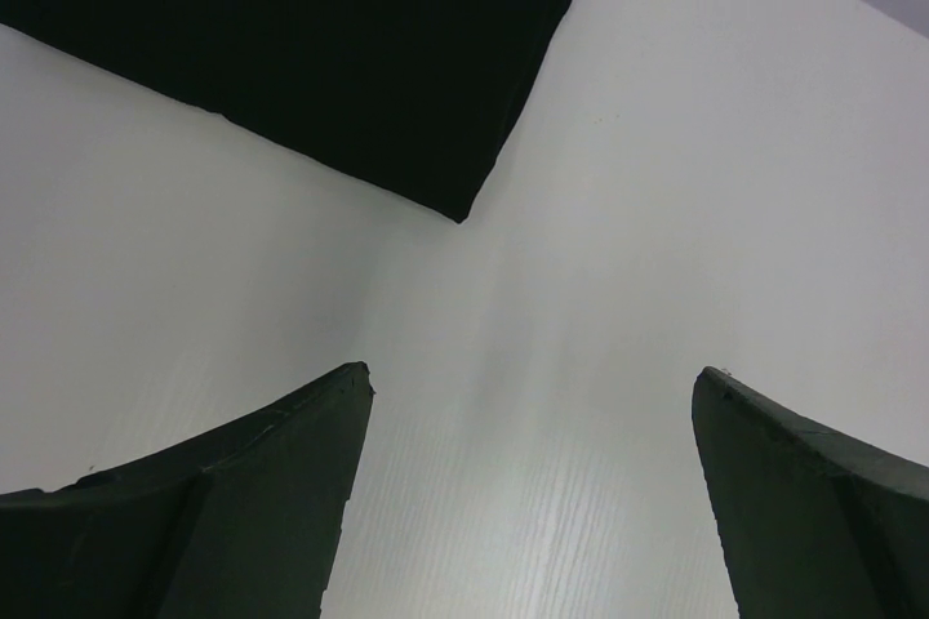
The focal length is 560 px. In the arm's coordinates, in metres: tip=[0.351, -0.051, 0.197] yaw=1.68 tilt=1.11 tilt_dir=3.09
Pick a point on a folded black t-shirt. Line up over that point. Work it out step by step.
Folded black t-shirt: pixel (330, 78)
Where the gripper would land: (428, 406)
Error right in the picture ≈ -0.067 m
Error up in the picture ≈ 0.182 m
Picture right, in the arm's axes = (cos(yaw), sin(yaw)) = (cos(1.68), sin(1.68)) = (-0.109, 0.994)
Picture up, in the arm's axes = (-sin(yaw), cos(yaw)) = (-0.994, -0.109)
Move = error right × picture right + error up × picture up = -0.067 × (-0.109, 0.994) + 0.182 × (-0.994, -0.109) = (-0.174, -0.086) m
New position = tip + move = (0.351, -0.051) + (-0.174, -0.086) = (0.177, -0.137) m
Distance to move = √((-0.174)² + (-0.086)²) = 0.194 m
Lined up to begin with (within 0.02 m)? 0.194 ≥ 0.02, so no
